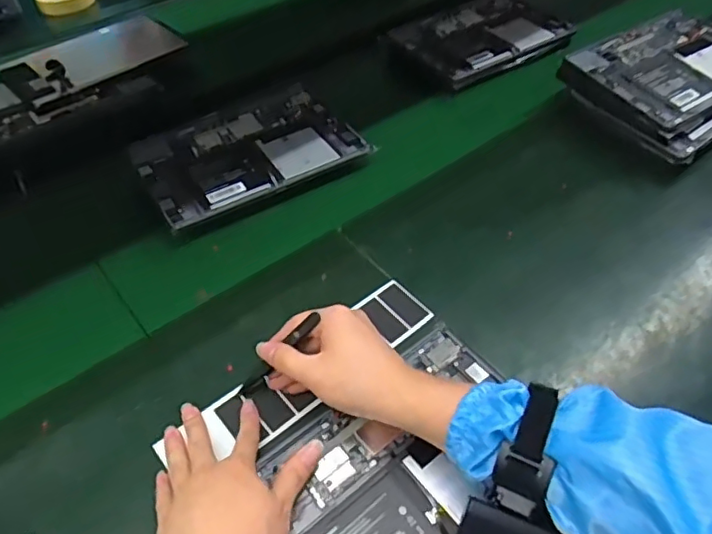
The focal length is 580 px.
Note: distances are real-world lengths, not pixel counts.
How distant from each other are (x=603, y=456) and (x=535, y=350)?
194 millimetres

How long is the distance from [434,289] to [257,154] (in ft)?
0.90

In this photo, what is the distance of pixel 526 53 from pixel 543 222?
32.3 cm

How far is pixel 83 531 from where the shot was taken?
0.43 m

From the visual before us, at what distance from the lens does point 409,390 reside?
42.1cm

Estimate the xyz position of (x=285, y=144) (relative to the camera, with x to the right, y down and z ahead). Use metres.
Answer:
(-0.086, -0.149, 0.700)

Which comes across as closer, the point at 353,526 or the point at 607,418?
the point at 607,418

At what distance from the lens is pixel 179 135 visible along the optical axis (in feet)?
2.30

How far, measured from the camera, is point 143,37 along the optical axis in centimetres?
150.8

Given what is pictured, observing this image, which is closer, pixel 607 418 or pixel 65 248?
pixel 607 418

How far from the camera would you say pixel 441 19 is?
0.89 metres

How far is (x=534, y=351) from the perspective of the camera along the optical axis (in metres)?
0.54

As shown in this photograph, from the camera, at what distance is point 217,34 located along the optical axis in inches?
33.91

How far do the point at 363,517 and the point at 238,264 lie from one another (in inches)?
11.81

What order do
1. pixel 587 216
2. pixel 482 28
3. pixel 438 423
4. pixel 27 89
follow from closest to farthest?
1. pixel 438 423
2. pixel 587 216
3. pixel 27 89
4. pixel 482 28

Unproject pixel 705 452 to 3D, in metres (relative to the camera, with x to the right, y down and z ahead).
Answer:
(0.205, 0.109, 0.342)

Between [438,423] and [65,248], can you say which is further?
[65,248]

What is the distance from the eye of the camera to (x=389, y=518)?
1.400 feet

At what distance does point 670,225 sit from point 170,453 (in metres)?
0.58

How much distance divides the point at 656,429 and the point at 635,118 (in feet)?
1.50

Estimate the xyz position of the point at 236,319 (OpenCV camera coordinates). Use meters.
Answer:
(-0.113, 0.050, 0.546)

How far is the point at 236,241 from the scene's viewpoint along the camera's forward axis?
626mm

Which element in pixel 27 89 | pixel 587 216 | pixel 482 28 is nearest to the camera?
pixel 587 216
